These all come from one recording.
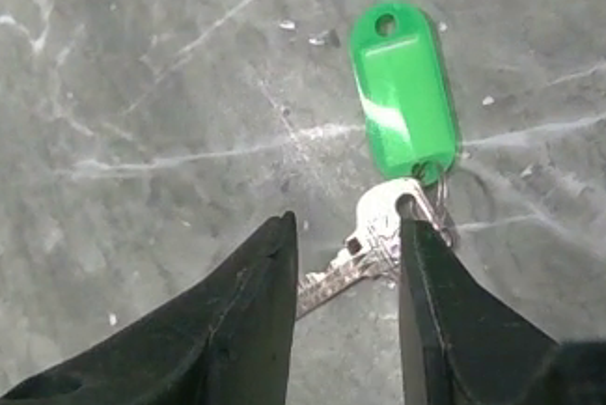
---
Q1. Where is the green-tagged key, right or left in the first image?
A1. right

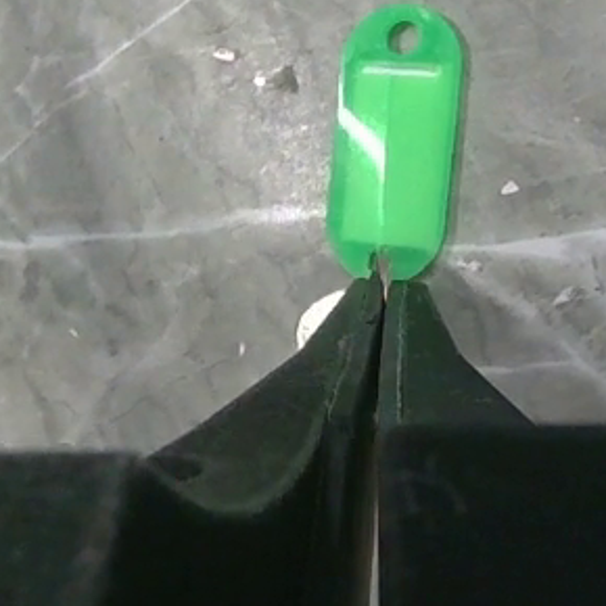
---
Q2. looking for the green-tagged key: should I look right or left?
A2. right

